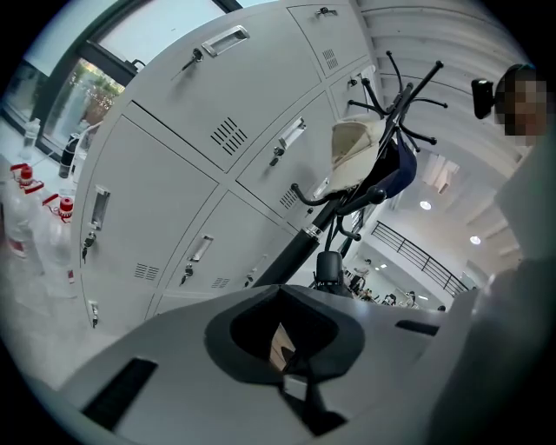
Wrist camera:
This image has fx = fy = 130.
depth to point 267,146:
315 mm
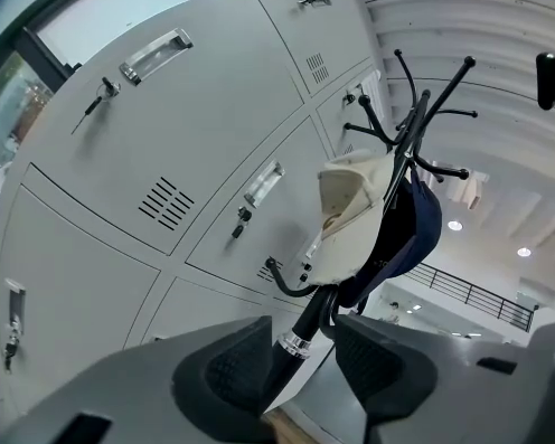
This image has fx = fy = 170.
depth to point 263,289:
434 mm
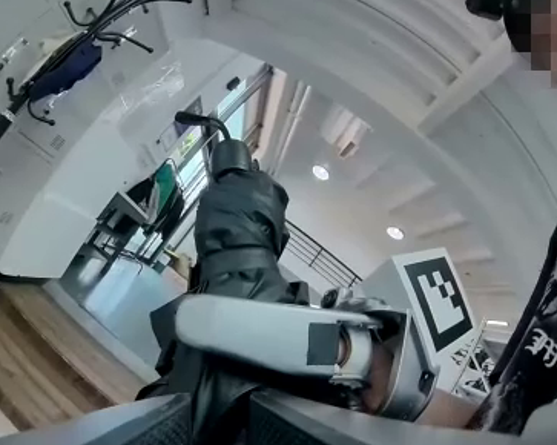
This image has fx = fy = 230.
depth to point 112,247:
1905 mm
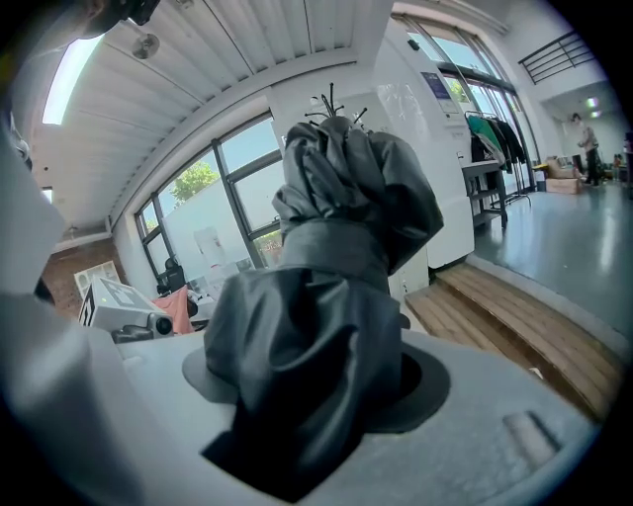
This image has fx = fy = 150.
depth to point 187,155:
1563 mm
